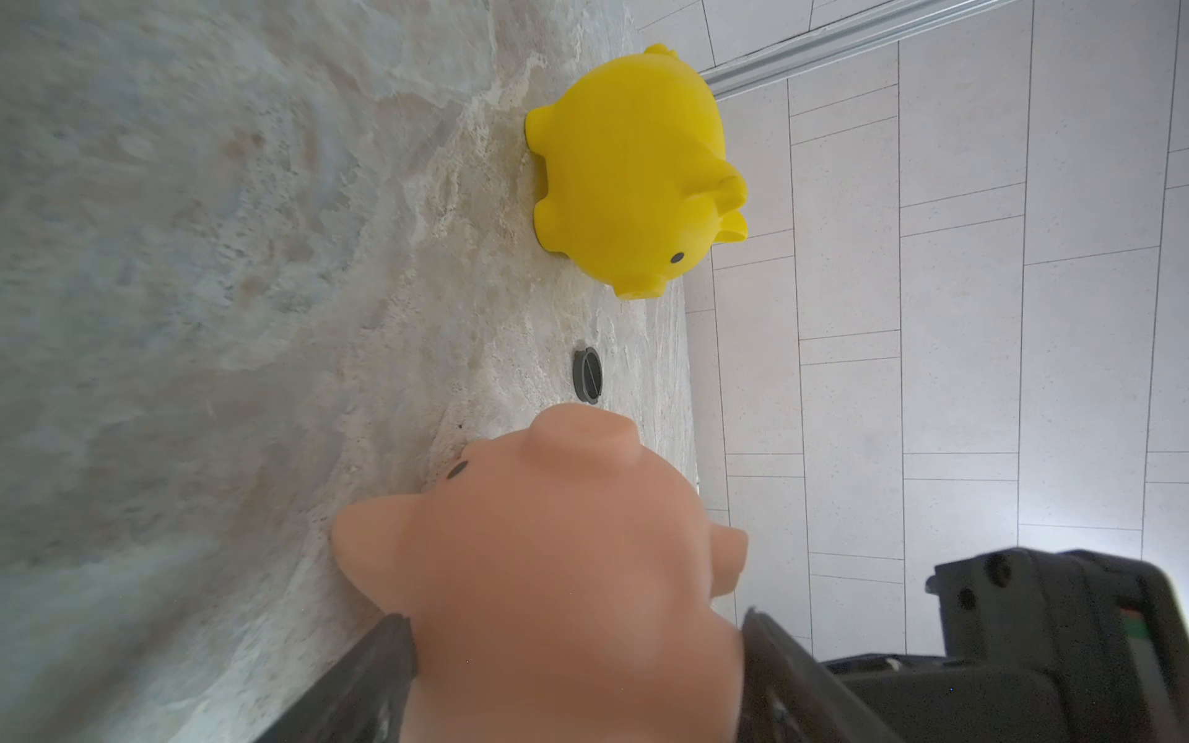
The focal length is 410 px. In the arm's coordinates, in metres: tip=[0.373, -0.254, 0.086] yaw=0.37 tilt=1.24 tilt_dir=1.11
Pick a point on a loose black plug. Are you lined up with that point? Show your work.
Loose black plug: pixel (587, 375)
Spot straight below the gripper: (576, 625)
Gap right in the picture: about 0.159 m
Gap up in the picture: about 0.099 m
Picture right, in the arm's axes = (cos(yaw), sin(yaw)) = (cos(0.37), sin(0.37)) = (0.932, 0.362)
Picture up, in the arm's axes = (-sin(yaw), cos(yaw)) = (-0.362, 0.932)
Move = gap right * picture right + gap up * picture up = 0.159 * (0.932, 0.362) + 0.099 * (-0.362, 0.932) = (0.112, 0.150) m
Target = tip + move = (0.373, -0.254) + (0.112, 0.150) = (0.485, -0.104) m
Distance to move = sqrt(0.112^2 + 0.150^2) = 0.187 m
Lined up (within 0.02 m)? 0.187 >= 0.02, so no
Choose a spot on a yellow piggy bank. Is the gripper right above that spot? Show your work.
Yellow piggy bank: pixel (633, 168)
Spot straight below the gripper: (576, 625)
Gap right in the picture: about 0.081 m
Gap up in the picture: about 0.176 m
Picture right, in the arm's axes = (cos(yaw), sin(yaw)) = (cos(0.37), sin(0.37)) = (0.932, 0.362)
Picture up, in the arm's axes = (-sin(yaw), cos(yaw)) = (-0.362, 0.932)
Move = gap right * picture right + gap up * picture up = 0.081 * (0.932, 0.362) + 0.176 * (-0.362, 0.932) = (0.012, 0.193) m
Target = tip + move = (0.373, -0.254) + (0.012, 0.193) = (0.385, -0.061) m
Distance to move = sqrt(0.012^2 + 0.193^2) = 0.193 m
Lined up (within 0.02 m)? 0.193 >= 0.02, so no
